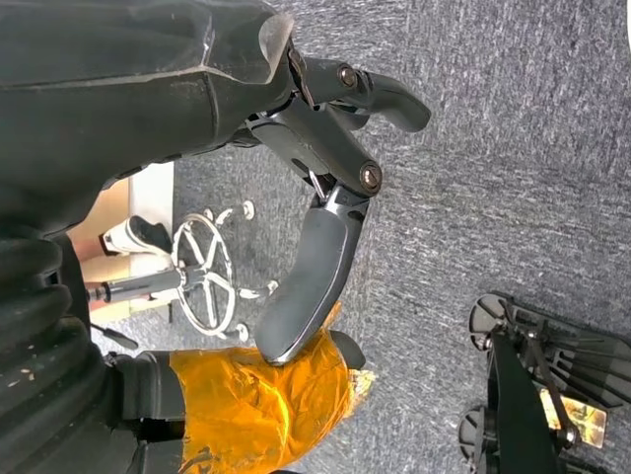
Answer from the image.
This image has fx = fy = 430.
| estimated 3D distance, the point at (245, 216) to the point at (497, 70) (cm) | 68.8 |
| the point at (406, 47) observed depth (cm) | 68.6 |
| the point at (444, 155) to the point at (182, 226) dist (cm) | 80.7 |
